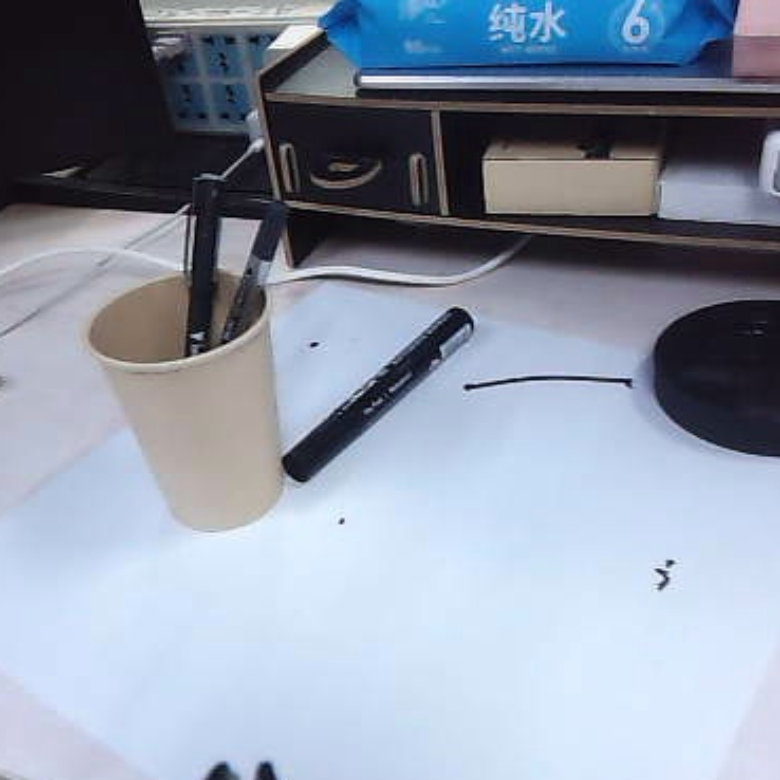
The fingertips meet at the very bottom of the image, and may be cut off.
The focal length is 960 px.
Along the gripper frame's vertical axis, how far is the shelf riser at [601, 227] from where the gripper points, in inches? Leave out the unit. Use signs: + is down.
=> 4.0
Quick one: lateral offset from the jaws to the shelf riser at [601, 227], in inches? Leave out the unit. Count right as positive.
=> 5.4
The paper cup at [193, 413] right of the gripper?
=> No
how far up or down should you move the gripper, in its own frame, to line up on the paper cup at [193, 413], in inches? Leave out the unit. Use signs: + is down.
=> 4.5
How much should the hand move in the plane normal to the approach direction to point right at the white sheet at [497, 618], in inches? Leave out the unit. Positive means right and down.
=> 2.5, 6.7
